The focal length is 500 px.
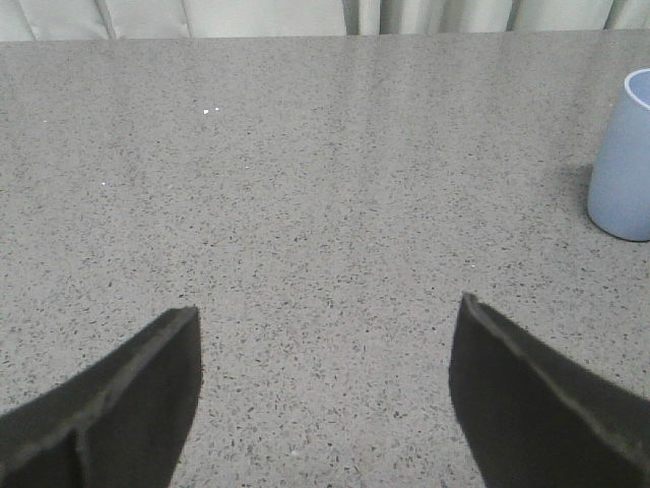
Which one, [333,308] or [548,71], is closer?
[333,308]

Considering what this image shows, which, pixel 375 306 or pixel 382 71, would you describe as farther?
pixel 382 71

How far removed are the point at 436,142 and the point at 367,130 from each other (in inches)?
2.61

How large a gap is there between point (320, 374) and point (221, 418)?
58 millimetres

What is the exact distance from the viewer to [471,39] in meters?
0.647

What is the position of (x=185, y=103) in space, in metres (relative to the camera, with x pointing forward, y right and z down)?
(0.510, -0.143, -0.120)

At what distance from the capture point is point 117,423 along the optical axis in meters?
0.075

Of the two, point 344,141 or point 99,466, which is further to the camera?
point 344,141

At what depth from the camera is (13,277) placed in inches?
13.20

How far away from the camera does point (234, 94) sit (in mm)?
528

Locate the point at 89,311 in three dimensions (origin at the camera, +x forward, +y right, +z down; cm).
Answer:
(31.5, -14.8, 5.7)

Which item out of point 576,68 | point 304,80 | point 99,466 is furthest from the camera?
point 576,68

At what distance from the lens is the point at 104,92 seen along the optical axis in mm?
524

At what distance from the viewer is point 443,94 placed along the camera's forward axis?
537 millimetres

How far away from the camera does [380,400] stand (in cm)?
27.5

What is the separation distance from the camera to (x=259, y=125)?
48.2cm

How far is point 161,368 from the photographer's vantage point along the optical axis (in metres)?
0.090

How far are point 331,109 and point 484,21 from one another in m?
0.288

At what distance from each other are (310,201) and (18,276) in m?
0.209

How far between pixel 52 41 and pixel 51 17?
2.8cm

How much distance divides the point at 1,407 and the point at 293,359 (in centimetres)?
15.7

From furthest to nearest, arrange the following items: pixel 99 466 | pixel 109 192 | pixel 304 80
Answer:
pixel 304 80 → pixel 109 192 → pixel 99 466

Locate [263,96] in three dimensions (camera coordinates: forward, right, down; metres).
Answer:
(0.526, -0.066, -0.132)
